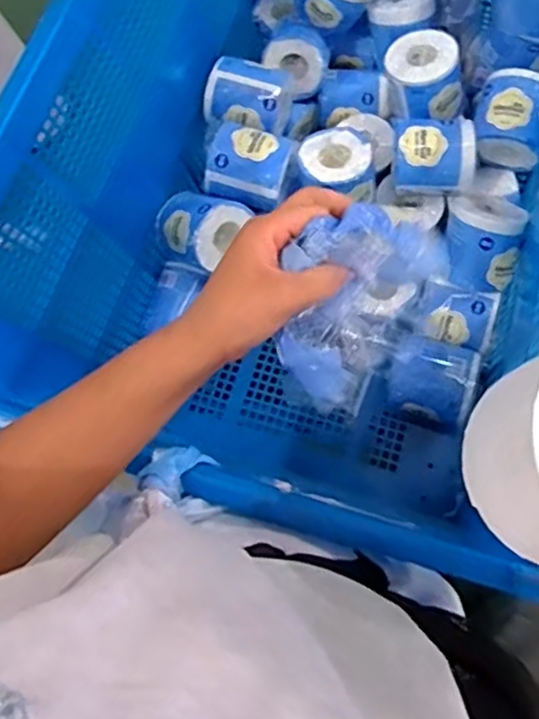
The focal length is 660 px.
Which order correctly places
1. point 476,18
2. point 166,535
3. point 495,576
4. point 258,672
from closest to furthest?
point 258,672
point 166,535
point 495,576
point 476,18

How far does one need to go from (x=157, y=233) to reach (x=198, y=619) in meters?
0.723

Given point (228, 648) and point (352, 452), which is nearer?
point (228, 648)

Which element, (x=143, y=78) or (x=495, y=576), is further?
(x=143, y=78)

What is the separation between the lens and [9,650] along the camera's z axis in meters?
0.272

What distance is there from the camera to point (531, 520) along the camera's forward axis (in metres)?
0.339

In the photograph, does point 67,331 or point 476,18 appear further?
point 476,18

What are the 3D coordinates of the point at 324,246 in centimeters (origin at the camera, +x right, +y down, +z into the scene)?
(3.4, -7.0, 39.2)

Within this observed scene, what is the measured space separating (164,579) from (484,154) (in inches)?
29.50

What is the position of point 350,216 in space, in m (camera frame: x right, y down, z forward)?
(0.049, -0.088, 0.390)

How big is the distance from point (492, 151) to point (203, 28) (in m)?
0.456

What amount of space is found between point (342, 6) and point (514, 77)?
283 mm

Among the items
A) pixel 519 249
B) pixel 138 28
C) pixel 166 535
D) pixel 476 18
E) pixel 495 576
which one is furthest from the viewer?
pixel 476 18

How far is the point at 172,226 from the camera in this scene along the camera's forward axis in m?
0.917

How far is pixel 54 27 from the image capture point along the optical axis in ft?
2.009

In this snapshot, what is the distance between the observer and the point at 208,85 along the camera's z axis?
2.984ft

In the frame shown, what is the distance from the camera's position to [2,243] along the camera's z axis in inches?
26.09

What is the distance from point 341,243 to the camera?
393mm

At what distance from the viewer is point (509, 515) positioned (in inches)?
13.61

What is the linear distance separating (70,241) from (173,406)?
426 millimetres

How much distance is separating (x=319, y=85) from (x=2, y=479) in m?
0.780

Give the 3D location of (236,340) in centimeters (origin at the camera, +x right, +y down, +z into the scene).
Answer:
(-1.8, -1.4, 39.5)

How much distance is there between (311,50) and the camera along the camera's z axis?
0.943 meters
